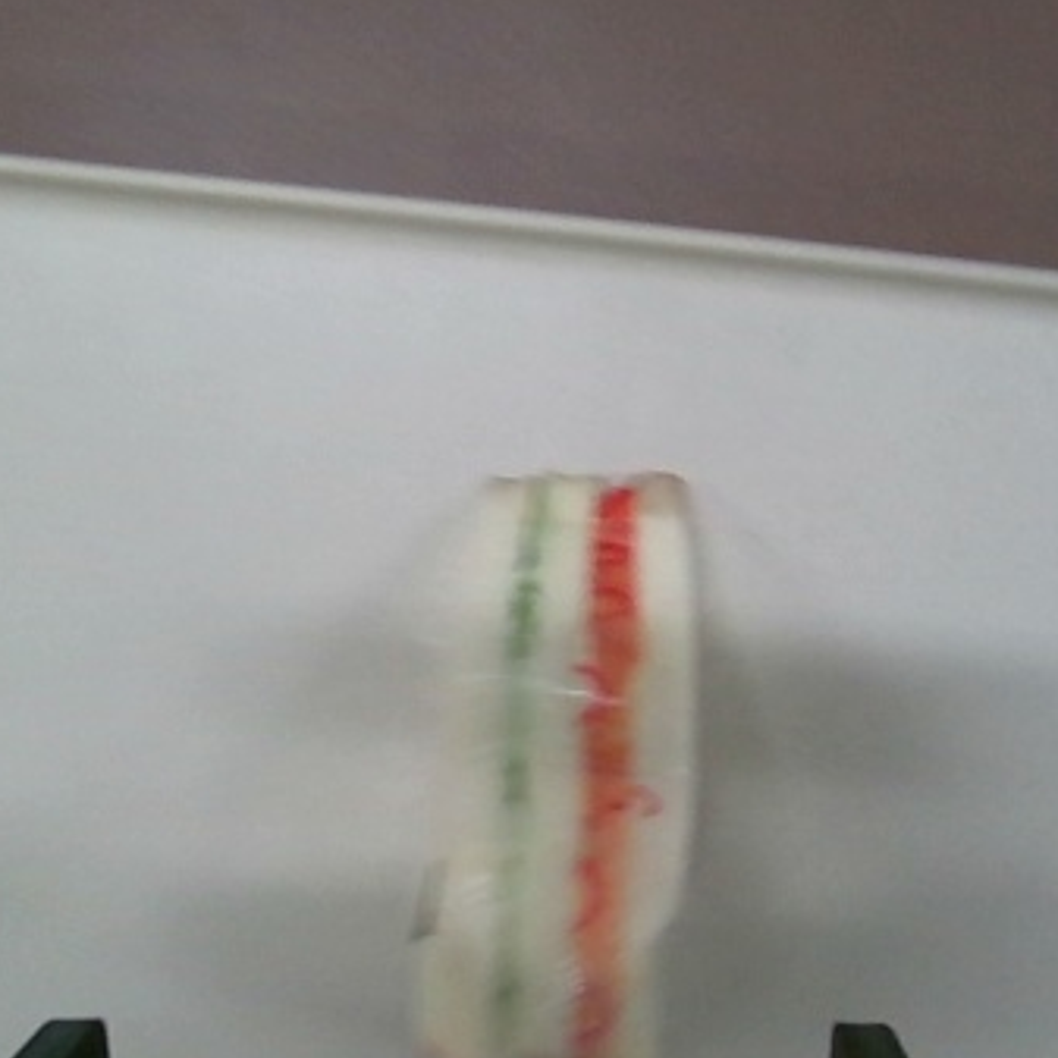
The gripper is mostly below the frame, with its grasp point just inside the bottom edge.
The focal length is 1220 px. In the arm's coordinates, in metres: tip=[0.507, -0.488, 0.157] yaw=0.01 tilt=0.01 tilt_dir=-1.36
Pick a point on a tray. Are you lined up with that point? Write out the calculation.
Tray: at (92, 510)
Going straight down, the gripper lands at: (512, 799)
Gap right in the picture ≈ -0.101 m
Gap up in the picture ≈ 0.064 m
Picture right, in the arm's axes = (cos(yaw), sin(yaw)) = (cos(0.01), sin(0.01)) = (1.000, 0.010)
Picture up, in the arm's axes = (-sin(yaw), cos(yaw)) = (-0.010, 1.000)
Move = gap right · picture right + gap up · picture up = -0.101 · (1.000, 0.010) + 0.064 · (-0.010, 1.000) = (-0.102, 0.063) m
New position = tip + move = (0.507, -0.488) + (-0.102, 0.063) = (0.405, -0.425) m
Length of the move = √((-0.102)² + 0.063²) = 0.120 m
Lined up (within 0.02 m)? 0.120 ≥ 0.02, so no
